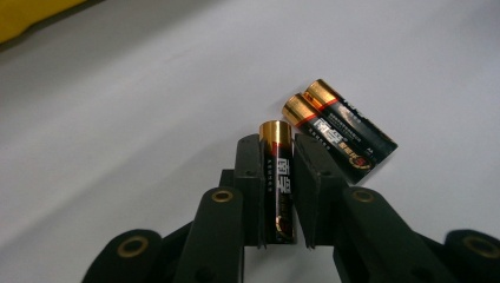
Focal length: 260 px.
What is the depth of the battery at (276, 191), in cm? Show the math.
True span ≈ 4.5 cm
Edge pixels: (275, 120), (278, 243)
Apparent span = √((278 − 275)² + (243 − 120)²) = 123 px
Distance = focal length × true span / apparent span = 260 × 4.5 / 123 = 9.5 cm
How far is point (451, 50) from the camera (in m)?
0.153
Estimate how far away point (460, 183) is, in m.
0.117
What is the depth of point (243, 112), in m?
0.133
